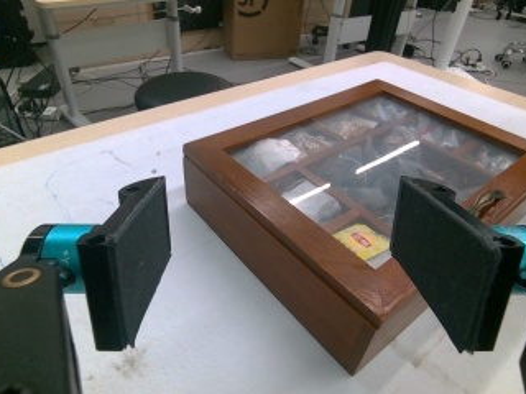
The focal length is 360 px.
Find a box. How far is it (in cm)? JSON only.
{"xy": [260, 22], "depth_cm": 252.0}
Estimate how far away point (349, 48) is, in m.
2.757
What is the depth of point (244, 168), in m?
0.266
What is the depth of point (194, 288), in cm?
25.2
